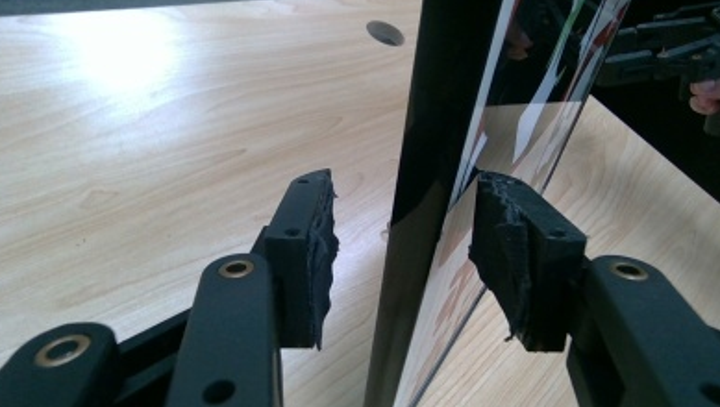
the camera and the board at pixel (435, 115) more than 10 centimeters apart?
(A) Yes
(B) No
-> (B)
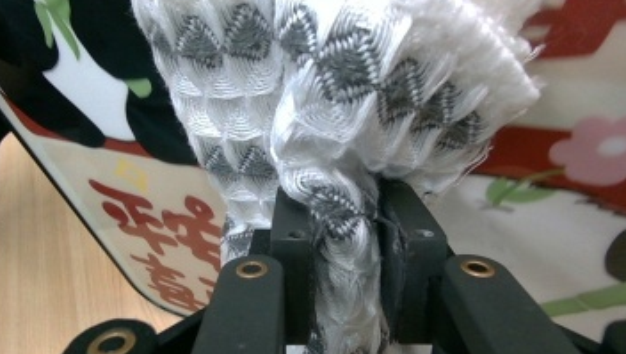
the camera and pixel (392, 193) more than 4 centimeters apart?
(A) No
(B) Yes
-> (B)
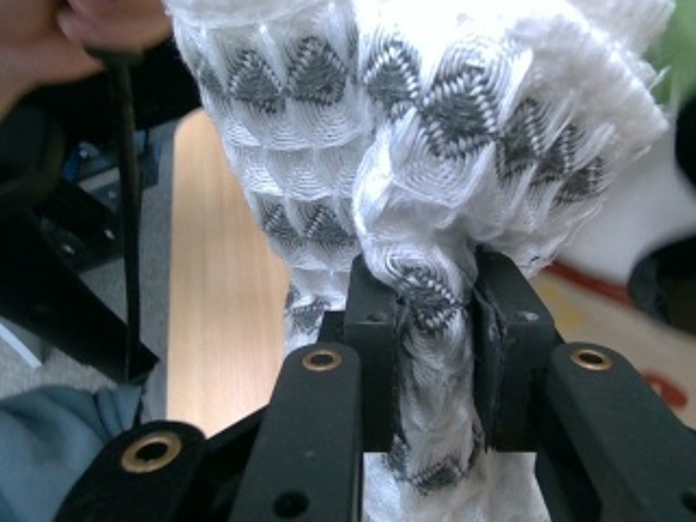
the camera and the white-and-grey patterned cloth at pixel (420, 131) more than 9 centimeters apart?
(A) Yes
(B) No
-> (B)
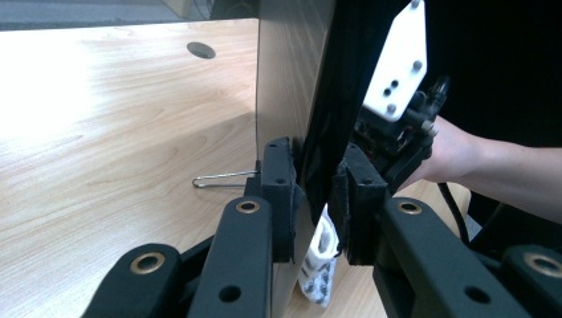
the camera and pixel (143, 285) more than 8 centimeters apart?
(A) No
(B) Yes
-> (A)
